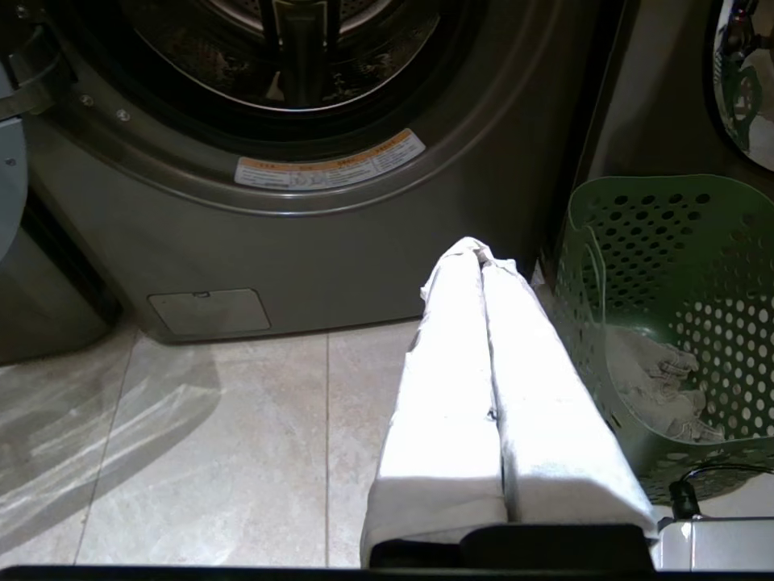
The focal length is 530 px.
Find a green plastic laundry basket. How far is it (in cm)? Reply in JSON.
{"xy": [684, 244], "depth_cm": 79.3}
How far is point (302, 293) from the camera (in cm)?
80.8
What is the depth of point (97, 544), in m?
0.693
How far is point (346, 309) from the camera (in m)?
0.855
